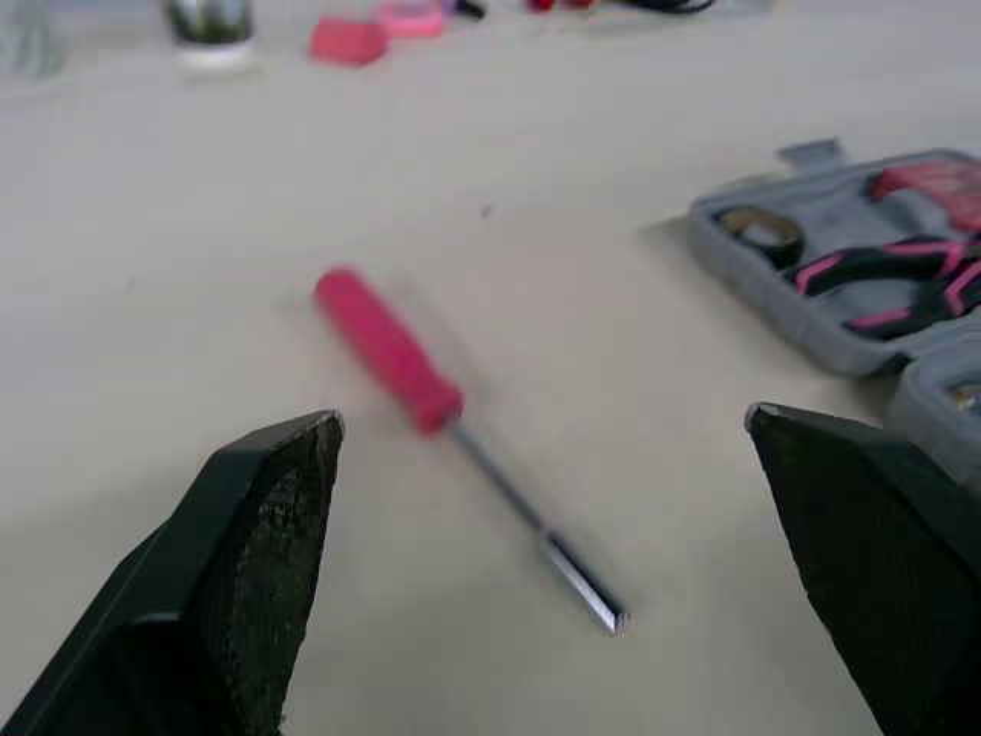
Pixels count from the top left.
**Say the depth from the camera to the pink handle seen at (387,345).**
Estimated at 22.3 cm.

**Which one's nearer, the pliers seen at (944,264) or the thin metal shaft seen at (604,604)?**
It looks like the thin metal shaft is nearer.

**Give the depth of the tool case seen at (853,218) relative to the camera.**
Close to 29.8 cm.

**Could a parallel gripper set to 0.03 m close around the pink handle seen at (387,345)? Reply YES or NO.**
YES

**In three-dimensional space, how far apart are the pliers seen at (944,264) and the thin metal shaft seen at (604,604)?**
I get 23.2 cm.

